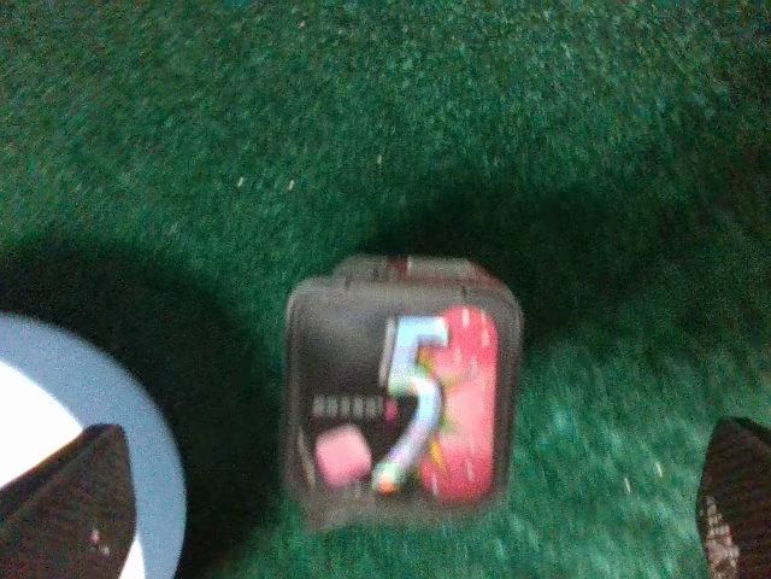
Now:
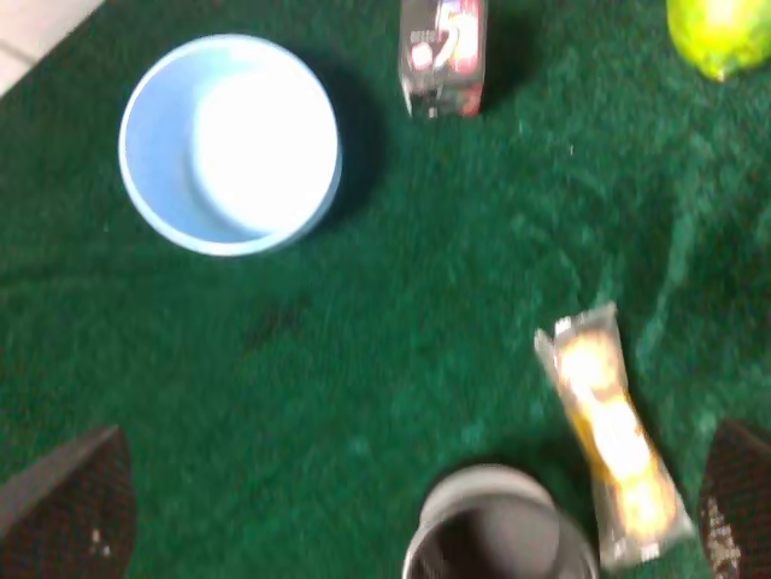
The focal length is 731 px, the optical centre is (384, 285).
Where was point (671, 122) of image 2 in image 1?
out of view
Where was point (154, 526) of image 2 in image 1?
out of view
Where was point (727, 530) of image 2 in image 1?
on the gripper
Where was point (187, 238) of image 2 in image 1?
out of view
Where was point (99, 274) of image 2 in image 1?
out of view
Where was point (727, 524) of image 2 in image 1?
on the gripper
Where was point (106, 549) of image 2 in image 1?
on the gripper
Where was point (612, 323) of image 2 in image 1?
out of view
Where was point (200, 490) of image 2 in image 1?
out of view
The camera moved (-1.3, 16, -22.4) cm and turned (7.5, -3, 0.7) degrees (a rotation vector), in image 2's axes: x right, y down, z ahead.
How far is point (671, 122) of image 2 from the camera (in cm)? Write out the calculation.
In image 1: out of view, so can't triangulate
Depth by eye ≈ 42.2 cm
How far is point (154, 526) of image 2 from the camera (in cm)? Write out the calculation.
In image 1: out of view, so can't triangulate
Depth by eye ≈ 44.1 cm
